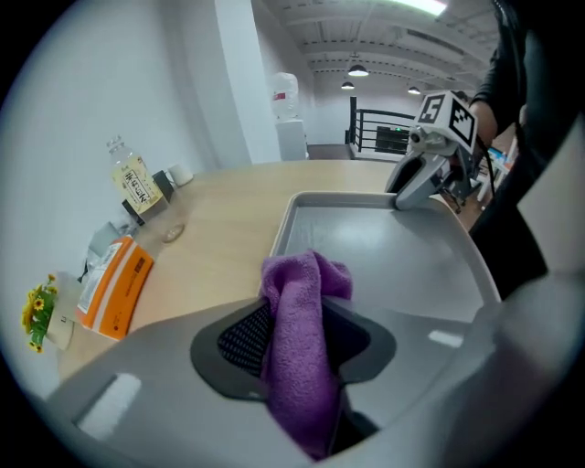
Operator: Tell me the distance from the camera to pixel x=255, y=356. (Unit: millimetres) Roughly is fine.
Robot: 74 mm
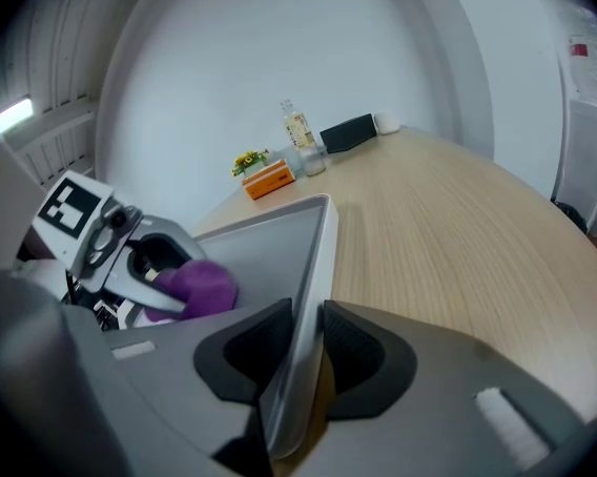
Operator: Tell me the distance from the camera to pixel x=186, y=116. (Unit: millimetres) Roughly is fine.
Robot: 800 mm
